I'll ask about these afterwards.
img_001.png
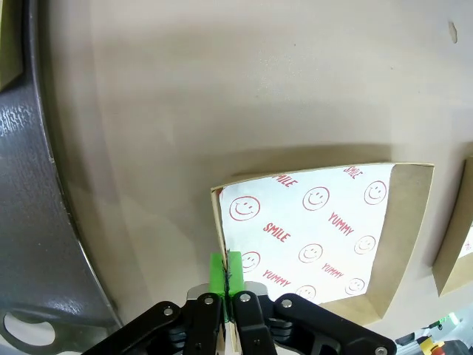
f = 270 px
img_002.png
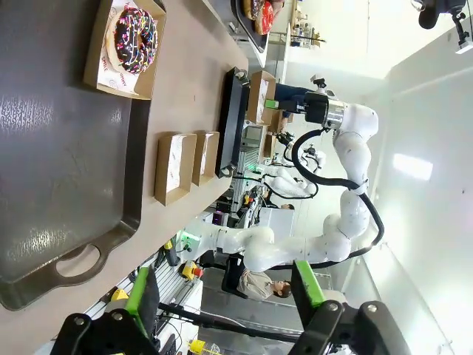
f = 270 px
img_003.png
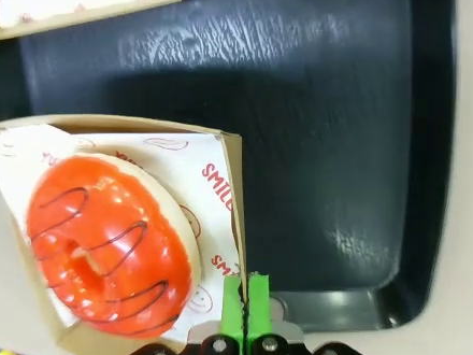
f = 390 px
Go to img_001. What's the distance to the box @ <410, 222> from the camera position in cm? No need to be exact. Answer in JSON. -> {"answer_cm": 16}
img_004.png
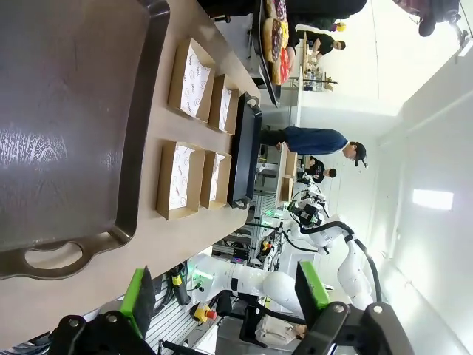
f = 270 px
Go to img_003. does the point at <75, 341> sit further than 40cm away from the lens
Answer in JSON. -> {"answer": false}
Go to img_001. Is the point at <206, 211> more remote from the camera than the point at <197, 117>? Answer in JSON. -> {"answer": true}
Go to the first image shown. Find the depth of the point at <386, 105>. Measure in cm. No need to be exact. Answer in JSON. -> {"answer_cm": 15}
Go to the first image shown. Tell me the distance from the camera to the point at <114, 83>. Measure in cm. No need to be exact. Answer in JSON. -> {"answer_cm": 13}
